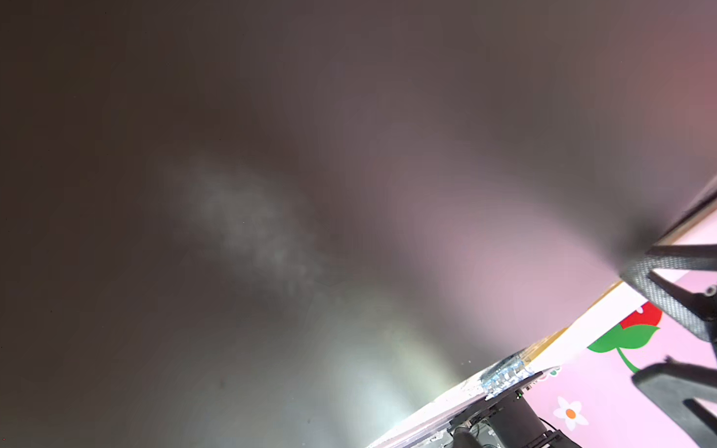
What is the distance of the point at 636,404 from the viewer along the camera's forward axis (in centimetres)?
56.8

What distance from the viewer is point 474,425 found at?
1.460ft

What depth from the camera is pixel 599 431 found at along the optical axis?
602mm

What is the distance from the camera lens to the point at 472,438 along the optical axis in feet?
0.275

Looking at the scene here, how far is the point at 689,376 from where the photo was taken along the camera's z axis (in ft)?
0.401

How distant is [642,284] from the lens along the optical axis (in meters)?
0.166

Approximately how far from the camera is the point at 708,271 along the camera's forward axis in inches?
6.03

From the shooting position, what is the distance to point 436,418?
1.169ft

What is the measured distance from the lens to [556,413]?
26.13 inches
